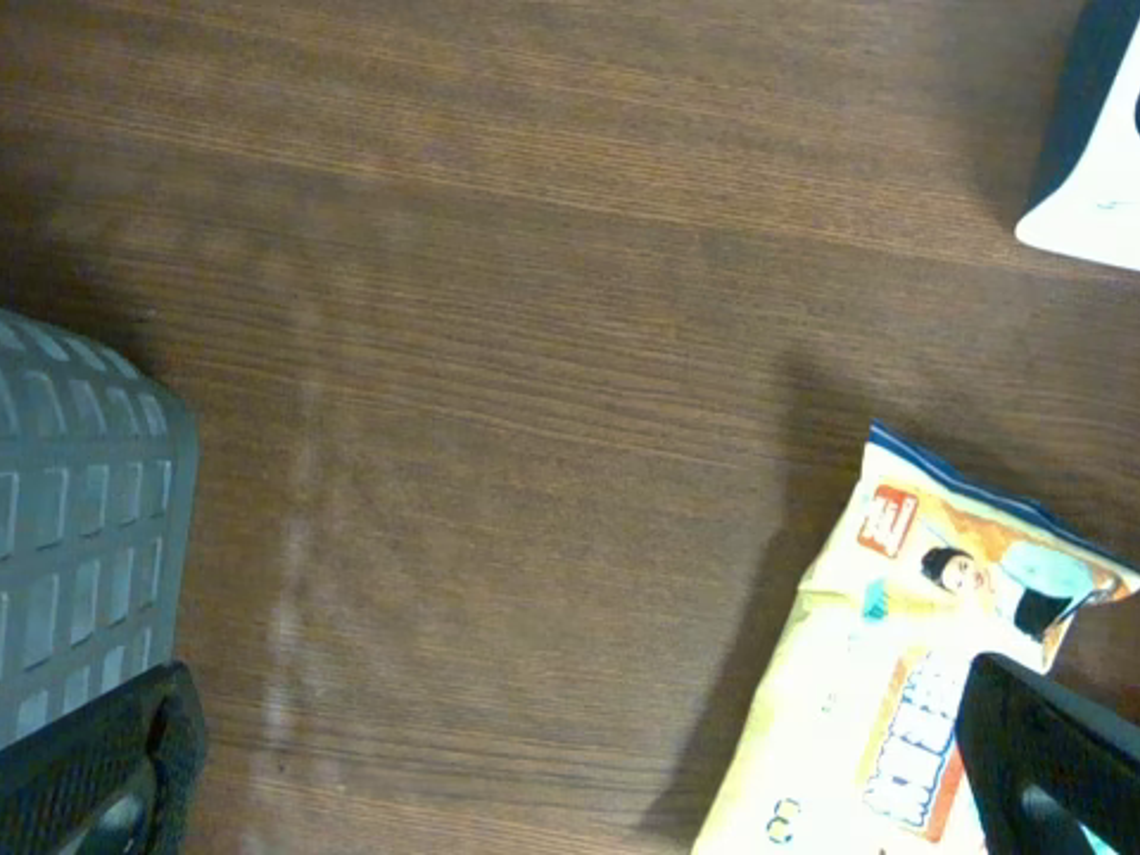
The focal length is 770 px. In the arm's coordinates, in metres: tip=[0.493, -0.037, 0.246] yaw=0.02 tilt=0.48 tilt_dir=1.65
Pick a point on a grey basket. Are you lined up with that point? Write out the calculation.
Grey basket: at (10, 452)
Where the gripper would land: (602, 517)
Error right in the image: about -0.159 m
Error up in the image: about 0.028 m
Image right, in the arm's axes = (cos(yaw), sin(yaw)) = (cos(0.02), sin(0.02)) = (1.000, 0.020)
Image up, in the arm's axes = (-sin(yaw), cos(yaw)) = (-0.020, 1.000)
Move = error right * image right + error up * image up = -0.159 * (1.000, 0.020) + 0.028 * (-0.020, 1.000) = (-0.160, 0.025) m
Target = tip + move = (0.493, -0.037) + (-0.160, 0.025) = (0.333, -0.012) m
Distance to move = sqrt((-0.160)^2 + 0.025^2) = 0.162 m
Lined up (within 0.02 m)? 0.162 >= 0.02, so no
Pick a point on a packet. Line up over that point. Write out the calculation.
Packet: at (951, 578)
Where the gripper would land: (602, 517)
Error right in the image: about 0.137 m
Error up in the image: about -0.019 m
Image right, in the arm's axes = (cos(yaw), sin(yaw)) = (cos(0.02), sin(0.02)) = (1.000, 0.020)
Image up, in the arm's axes = (-sin(yaw), cos(yaw)) = (-0.020, 1.000)
Move = error right * image right + error up * image up = 0.137 * (1.000, 0.020) + (-0.019) * (-0.020, 1.000) = (0.137, -0.016) m
Target = tip + move = (0.493, -0.037) + (0.137, -0.016) = (0.630, -0.053) m
Distance to move = sqrt(0.137^2 + (-0.016)^2) = 0.138 m
Already lined up (within 0.02 m)? 0.138 >= 0.02, so no
